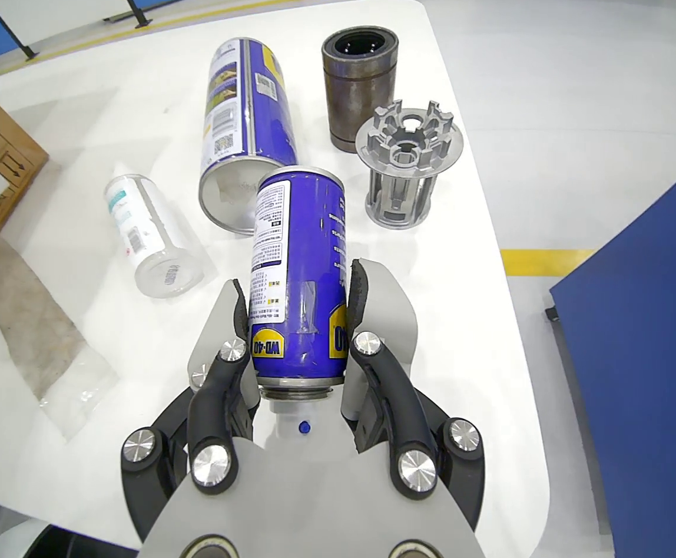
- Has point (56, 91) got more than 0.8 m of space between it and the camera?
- no
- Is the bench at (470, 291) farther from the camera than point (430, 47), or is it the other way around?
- point (430, 47)
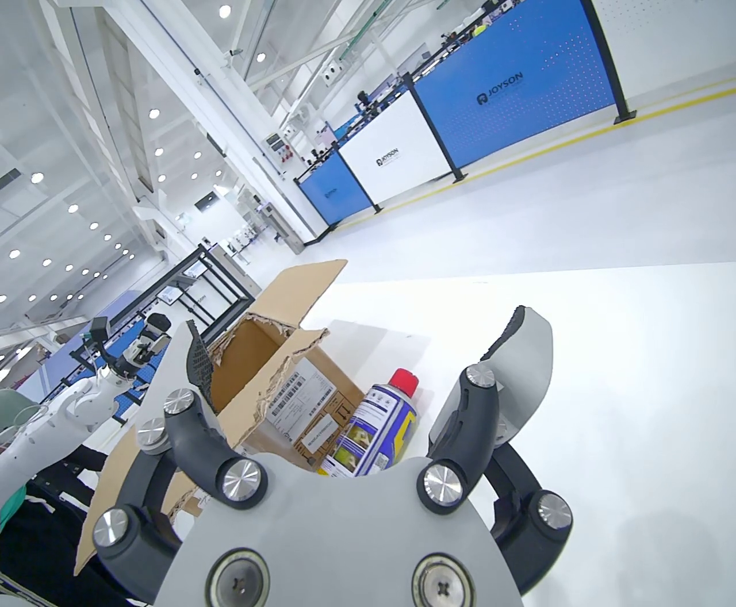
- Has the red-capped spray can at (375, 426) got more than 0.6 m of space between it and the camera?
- no
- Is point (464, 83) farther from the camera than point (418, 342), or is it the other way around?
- point (464, 83)
